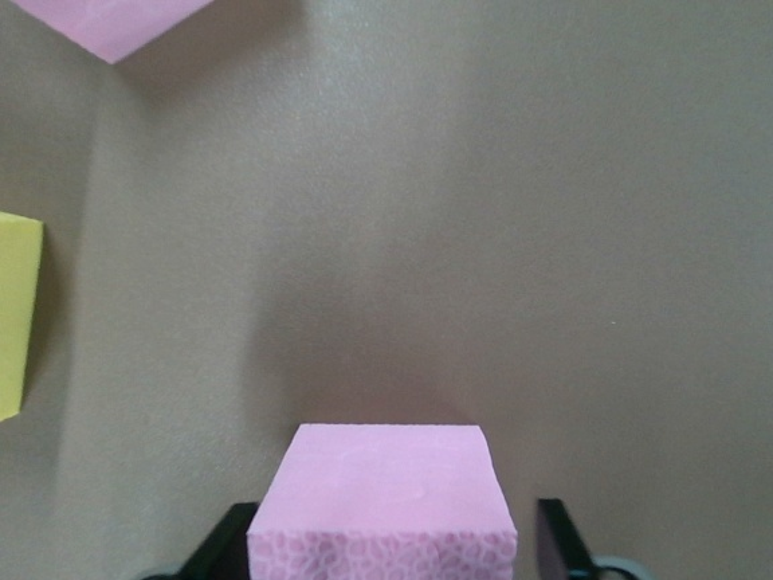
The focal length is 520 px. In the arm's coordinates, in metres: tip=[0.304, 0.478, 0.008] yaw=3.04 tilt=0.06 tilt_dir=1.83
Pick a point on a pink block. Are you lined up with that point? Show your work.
Pink block: pixel (383, 533)
Where the gripper would land: (398, 513)
Offset right in the image ≈ 0.000 m
Offset up in the image ≈ 0.024 m (as if seen from straight overhead; perspective puts the point's pixel below the landing spot)
Image right, in the arm's axes = (cos(yaw), sin(yaw)) = (cos(3.04), sin(3.04)) = (-0.995, 0.101)
Image up, in the arm's axes = (-sin(yaw), cos(yaw)) = (-0.101, -0.995)
Move = offset right * image right + offset up * image up = 0.000 * (-0.995, 0.101) + 0.024 * (-0.101, -0.995) = (-0.002, -0.024) m
Target = tip + move = (0.304, 0.478) + (-0.002, -0.024) = (0.302, 0.454) m
Distance to move = sqrt((-0.002)^2 + (-0.024)^2) = 0.024 m
Lined up (within 0.02 m)? 0.024 >= 0.02, so no
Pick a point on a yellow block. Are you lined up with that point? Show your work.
Yellow block: pixel (19, 231)
Where the gripper would land: (398, 513)
Offset right in the image ≈ -0.106 m
Offset up in the image ≈ 0.089 m
Image right, in the arm's axes = (cos(yaw), sin(yaw)) = (cos(3.04), sin(3.04)) = (-0.995, 0.101)
Image up, in the arm's axes = (-sin(yaw), cos(yaw)) = (-0.101, -0.995)
Move = offset right * image right + offset up * image up = -0.106 * (-0.995, 0.101) + 0.089 * (-0.101, -0.995) = (0.096, -0.099) m
Target = tip + move = (0.304, 0.478) + (0.096, -0.099) = (0.400, 0.379) m
Distance to move = sqrt(0.096^2 + (-0.099)^2) = 0.138 m
Lined up (within 0.02 m)? 0.138 >= 0.02, so no
